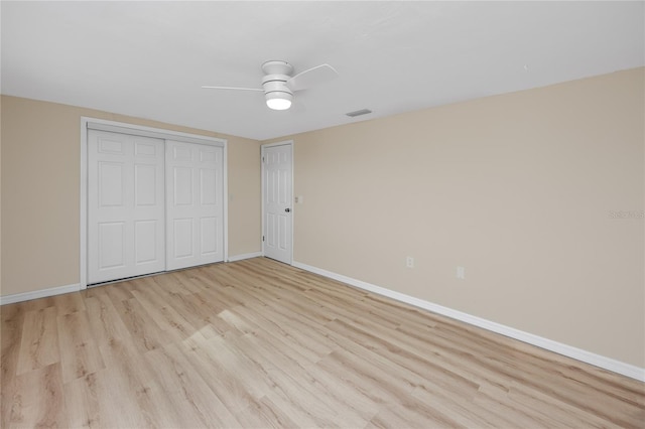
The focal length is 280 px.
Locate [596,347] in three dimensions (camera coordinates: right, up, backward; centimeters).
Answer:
(213, -104, -216)

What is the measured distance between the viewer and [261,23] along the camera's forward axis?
1.60 m

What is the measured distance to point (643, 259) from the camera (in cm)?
200

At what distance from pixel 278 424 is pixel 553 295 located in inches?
94.1

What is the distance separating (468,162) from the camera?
2.78 m

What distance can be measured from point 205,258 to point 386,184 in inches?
128

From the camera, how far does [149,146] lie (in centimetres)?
403

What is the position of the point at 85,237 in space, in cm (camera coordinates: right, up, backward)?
(-299, -29, -349)

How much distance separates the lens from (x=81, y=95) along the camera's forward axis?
9.55ft

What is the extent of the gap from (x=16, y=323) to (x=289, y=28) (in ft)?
11.6

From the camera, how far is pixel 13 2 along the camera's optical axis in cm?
147

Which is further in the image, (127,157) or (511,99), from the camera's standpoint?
(127,157)

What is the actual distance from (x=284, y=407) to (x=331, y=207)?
2.80m

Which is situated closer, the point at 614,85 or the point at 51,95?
the point at 614,85

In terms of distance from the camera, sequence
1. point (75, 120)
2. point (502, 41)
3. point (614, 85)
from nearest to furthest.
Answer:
point (502, 41) < point (614, 85) < point (75, 120)

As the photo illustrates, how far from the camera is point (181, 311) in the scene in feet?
9.65

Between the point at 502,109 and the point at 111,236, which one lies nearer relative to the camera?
the point at 502,109

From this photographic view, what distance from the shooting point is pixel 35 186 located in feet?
10.3

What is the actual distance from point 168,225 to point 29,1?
125 inches

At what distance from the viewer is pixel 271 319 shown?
2.80 meters

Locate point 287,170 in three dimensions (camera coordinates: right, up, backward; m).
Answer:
(-0.60, 0.76, -4.77)

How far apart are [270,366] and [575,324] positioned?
96.7 inches

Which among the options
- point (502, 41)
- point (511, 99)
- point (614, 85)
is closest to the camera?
point (502, 41)
